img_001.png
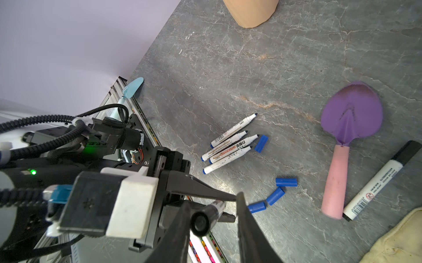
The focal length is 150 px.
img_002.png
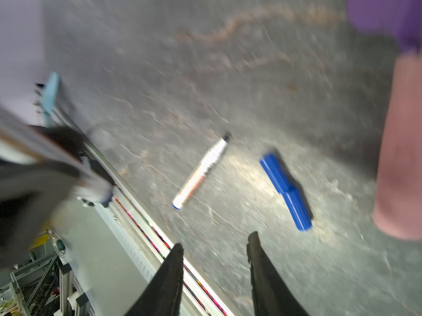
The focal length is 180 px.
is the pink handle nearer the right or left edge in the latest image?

Right.

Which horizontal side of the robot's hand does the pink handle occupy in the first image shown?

Right.

